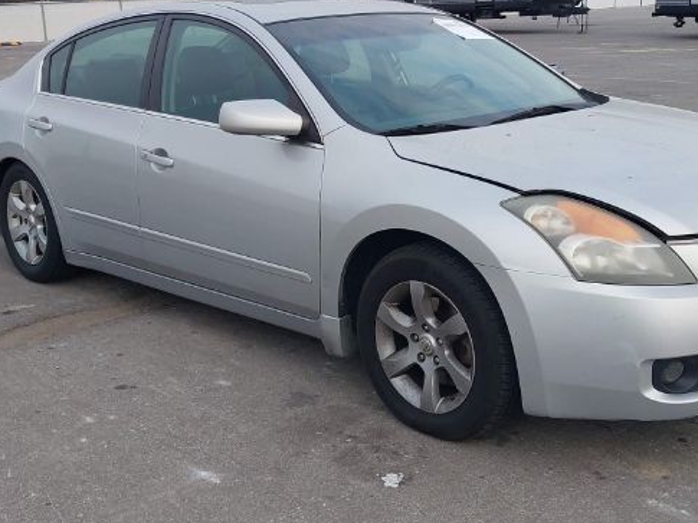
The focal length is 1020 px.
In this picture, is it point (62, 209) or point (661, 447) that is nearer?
point (661, 447)

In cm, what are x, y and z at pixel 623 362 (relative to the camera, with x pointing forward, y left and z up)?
(325, -88, -33)

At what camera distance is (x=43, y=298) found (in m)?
5.65

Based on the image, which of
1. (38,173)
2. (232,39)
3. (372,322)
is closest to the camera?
(372,322)

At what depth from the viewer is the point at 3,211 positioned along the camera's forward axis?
19.9 feet

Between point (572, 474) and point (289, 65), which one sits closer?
point (572, 474)

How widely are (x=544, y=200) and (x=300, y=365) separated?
1572 mm

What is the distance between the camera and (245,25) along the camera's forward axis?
4600mm

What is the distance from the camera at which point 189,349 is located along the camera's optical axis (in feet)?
15.7

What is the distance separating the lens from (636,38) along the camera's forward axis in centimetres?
2726

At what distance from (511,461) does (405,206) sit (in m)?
0.98

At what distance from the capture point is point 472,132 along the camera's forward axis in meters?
4.04

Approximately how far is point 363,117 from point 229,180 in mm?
667

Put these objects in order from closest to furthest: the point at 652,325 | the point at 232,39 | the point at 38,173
the point at 652,325 → the point at 232,39 → the point at 38,173

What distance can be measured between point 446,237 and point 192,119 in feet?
5.42

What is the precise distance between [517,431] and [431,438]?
330 millimetres

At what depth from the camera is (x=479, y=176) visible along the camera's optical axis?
11.8 ft

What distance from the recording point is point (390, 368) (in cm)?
386

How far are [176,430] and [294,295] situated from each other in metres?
0.71

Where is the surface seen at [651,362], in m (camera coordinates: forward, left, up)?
(3.24, -0.97, -0.33)

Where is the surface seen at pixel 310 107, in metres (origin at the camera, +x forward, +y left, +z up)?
(4.17, 0.16, 0.63)

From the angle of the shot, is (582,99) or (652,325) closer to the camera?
(652,325)

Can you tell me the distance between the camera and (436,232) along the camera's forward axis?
3552 millimetres
